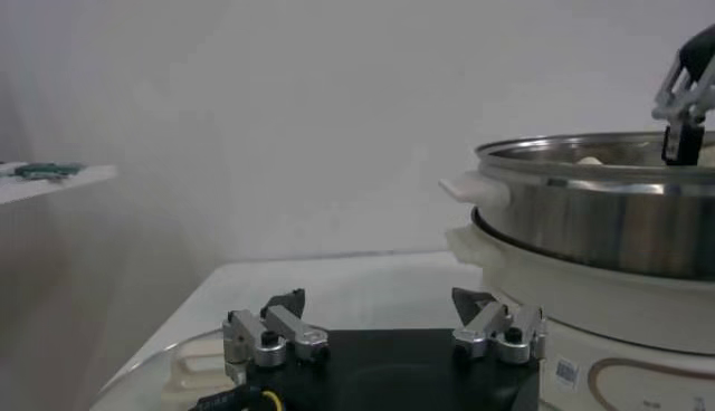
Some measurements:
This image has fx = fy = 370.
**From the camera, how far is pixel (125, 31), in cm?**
61.6

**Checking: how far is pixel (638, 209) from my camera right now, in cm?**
23.8

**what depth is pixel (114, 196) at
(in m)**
0.695

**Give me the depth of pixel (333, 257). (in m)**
0.713

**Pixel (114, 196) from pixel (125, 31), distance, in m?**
0.295

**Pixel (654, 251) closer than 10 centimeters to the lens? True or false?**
False

